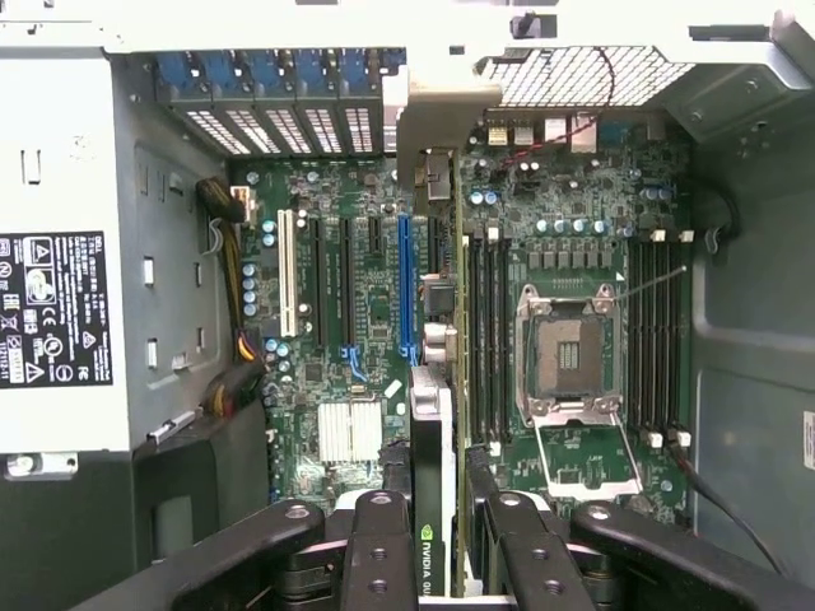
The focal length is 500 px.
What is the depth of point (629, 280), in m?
0.357
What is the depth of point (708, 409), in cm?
34.7
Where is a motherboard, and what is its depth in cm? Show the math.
Location: (576, 225)
Opposite edges: (246, 322), (688, 322)
Size in the image = 688 - 246 = 442 px
True size ≈ 31.7 cm
Depth = focal length × true size / size in the image = 500 × 31.7 / 442 = 35.9 cm
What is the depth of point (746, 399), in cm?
31.1
